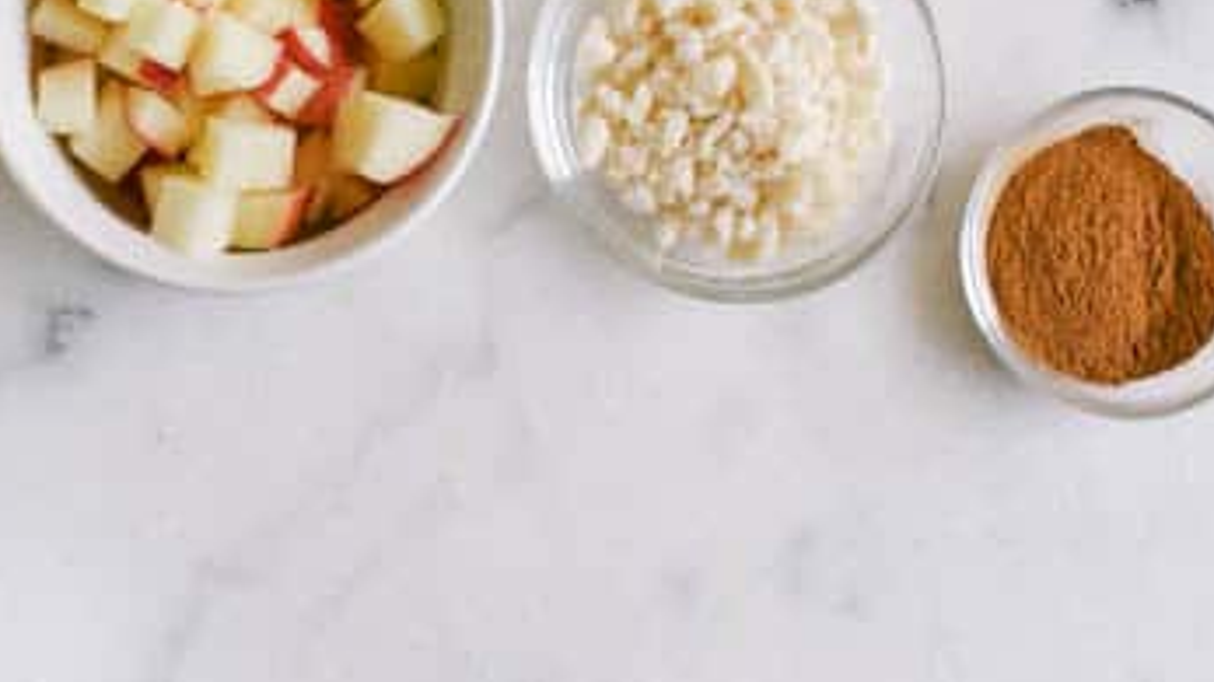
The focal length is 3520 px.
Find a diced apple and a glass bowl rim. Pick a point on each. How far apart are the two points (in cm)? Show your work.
Diced apple: at (386, 138), depth ≈ 56.4 cm
Glass bowl rim: at (613, 232), depth ≈ 58.6 cm
Gap in the image plane ≈ 4.1 cm
Depth gap = 58.6 − 56.4 = 2.2 cm
Distance = √(gap in the image plane² + depth gap²) = √(4.1² + 2.2²) = 4.7 cm
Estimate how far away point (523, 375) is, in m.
0.595
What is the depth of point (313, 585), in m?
0.591
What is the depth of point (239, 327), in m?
0.593
